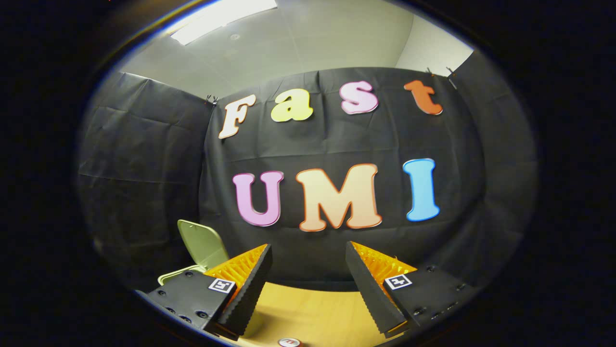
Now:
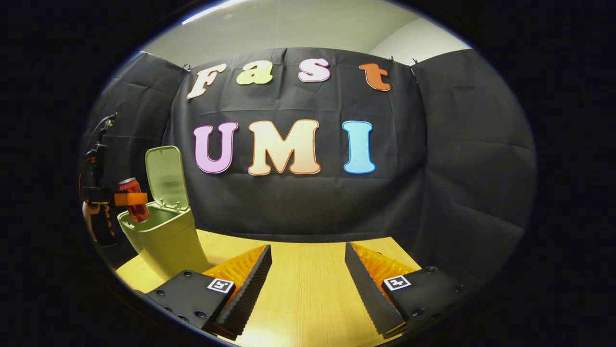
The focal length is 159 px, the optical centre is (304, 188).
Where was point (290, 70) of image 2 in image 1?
[331, 99]
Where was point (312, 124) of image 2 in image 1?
[369, 169]
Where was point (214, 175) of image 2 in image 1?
[262, 228]
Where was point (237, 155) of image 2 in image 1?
[286, 209]
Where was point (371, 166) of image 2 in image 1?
[436, 210]
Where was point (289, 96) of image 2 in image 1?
[338, 135]
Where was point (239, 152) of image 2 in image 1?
[288, 204]
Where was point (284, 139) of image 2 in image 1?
[339, 190]
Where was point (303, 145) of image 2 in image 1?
[361, 196]
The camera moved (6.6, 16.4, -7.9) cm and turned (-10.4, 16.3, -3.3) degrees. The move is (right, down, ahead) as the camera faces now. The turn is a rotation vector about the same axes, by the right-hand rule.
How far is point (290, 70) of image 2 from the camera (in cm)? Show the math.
Same point in image 1: (331, 99)
Lens distortion: too large to triangulate
Depth ≈ 69.3 cm
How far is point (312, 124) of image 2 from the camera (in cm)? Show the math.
Same point in image 1: (369, 169)
Lens distortion: too large to triangulate
Depth ≈ 74.8 cm
